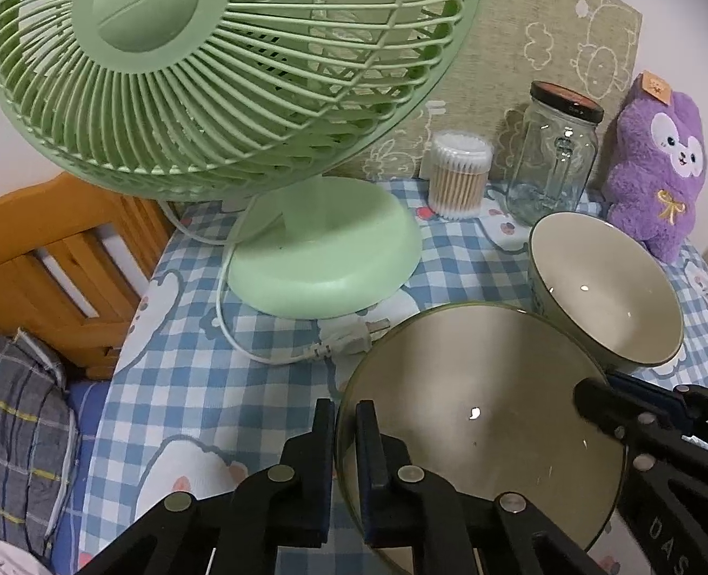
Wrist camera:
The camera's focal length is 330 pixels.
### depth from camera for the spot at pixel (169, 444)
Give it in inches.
Somewhere near 6.7 in.

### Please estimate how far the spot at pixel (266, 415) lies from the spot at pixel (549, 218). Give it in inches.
Best guess: 8.8 in.

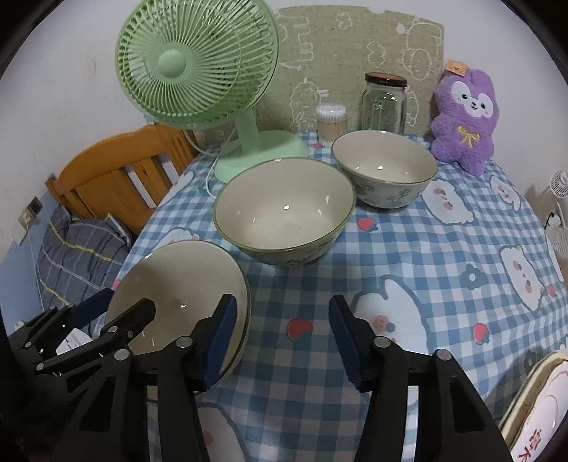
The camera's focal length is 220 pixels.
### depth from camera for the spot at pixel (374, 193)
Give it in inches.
Somewhere near 8.0 in.

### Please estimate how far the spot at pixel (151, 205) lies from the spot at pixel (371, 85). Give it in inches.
Best guess: 28.9 in.

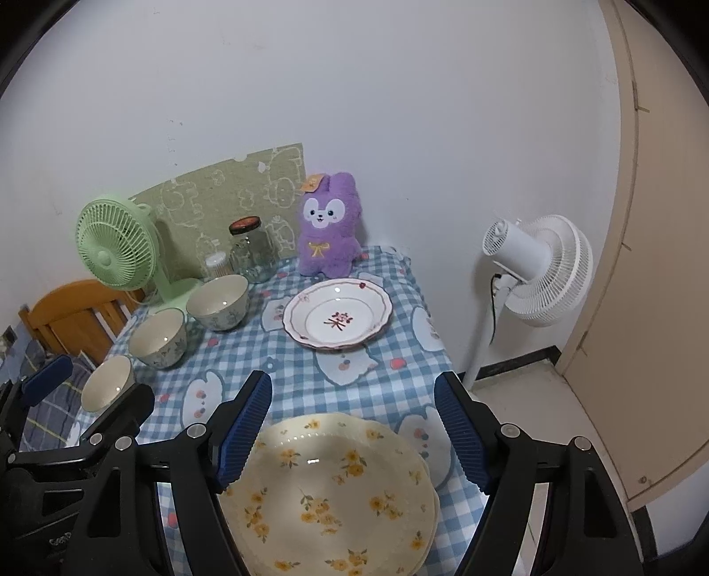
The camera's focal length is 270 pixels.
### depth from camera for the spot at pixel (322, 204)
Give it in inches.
Somewhere near 20.8 in.

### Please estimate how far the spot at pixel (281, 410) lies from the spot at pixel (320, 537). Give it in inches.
Best guess: 7.0 in.

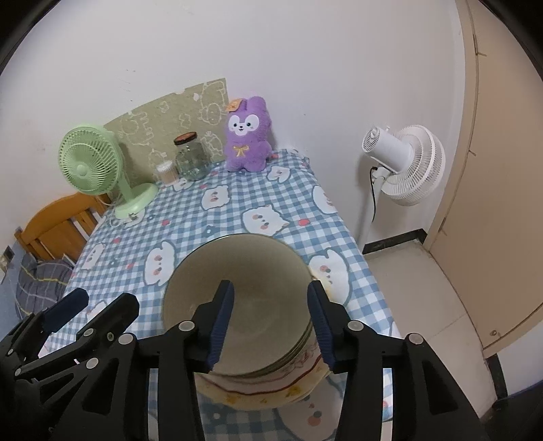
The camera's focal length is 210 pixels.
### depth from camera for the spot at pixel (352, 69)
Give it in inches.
Somewhere near 19.2 in.

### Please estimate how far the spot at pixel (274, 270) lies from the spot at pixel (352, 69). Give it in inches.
Best guess: 27.6 in.

